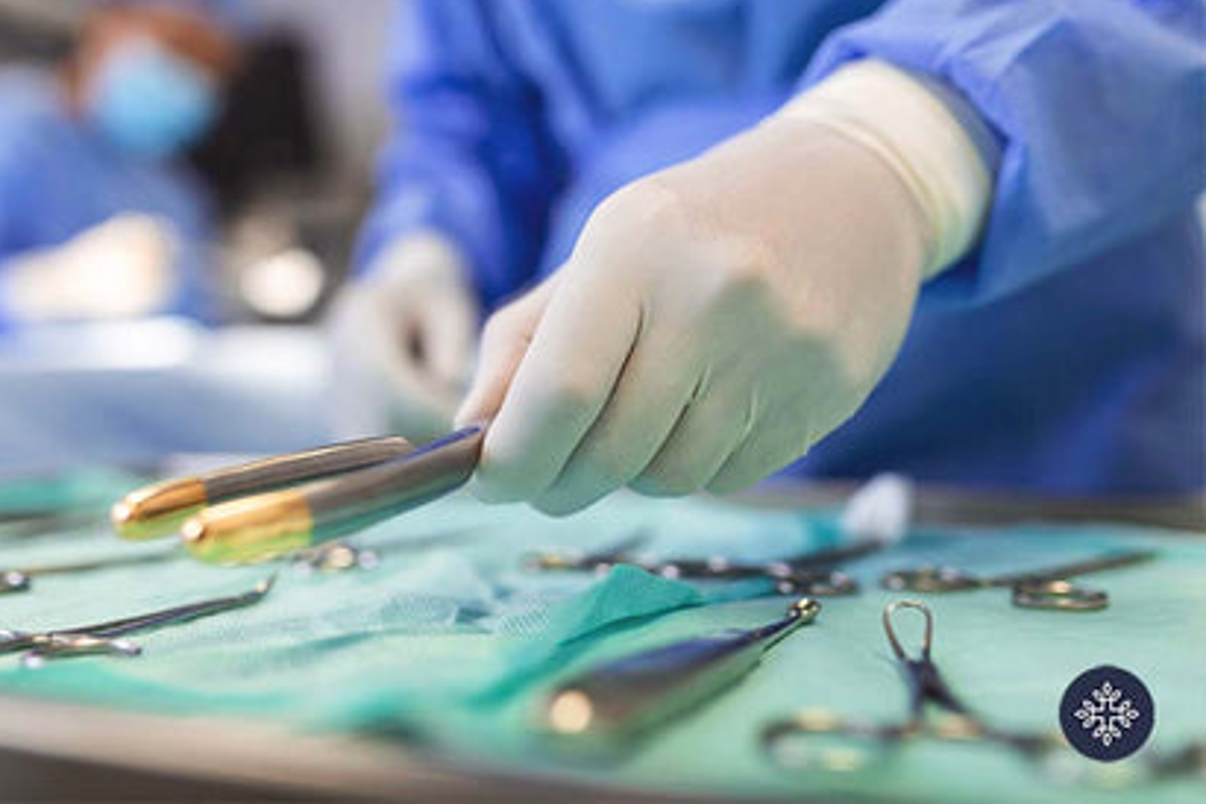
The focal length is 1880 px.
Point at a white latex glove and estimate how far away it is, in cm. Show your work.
Pixel: (711, 318)
Edges: (476, 476), (969, 148)
Span in the image = √((969 - 476)² + (476 - 148)²) = 592 px
Actual span ≈ 19.8 cm
Distance = focal length · actual span / span in the image = 1880 · 19.8 / 592 = 62.9 cm
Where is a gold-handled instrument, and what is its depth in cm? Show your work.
Pixel: (333, 503)
Edges: (189, 550), (479, 453)
Span in the image = √((479 - 189)² + (550 - 453)²) = 306 px
Actual span ≈ 8.1 cm
Distance = focal length · actual span / span in the image = 1880 · 8.1 / 306 = 49.8 cm
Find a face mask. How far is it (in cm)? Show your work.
Pixel: (151, 101)
Edges: (92, 83), (215, 115)
Span in the image = √((215 - 92)² + (115 - 83)²) = 127 px
Actual span ≈ 16.2 cm
Distance = focal length · actual span / span in the image = 1880 · 16.2 / 127 = 239.8 cm
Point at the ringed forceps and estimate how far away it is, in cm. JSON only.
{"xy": [68, 635], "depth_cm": 53.4}
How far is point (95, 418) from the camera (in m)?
1.425
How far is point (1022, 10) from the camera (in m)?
0.688
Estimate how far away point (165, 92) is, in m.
2.393
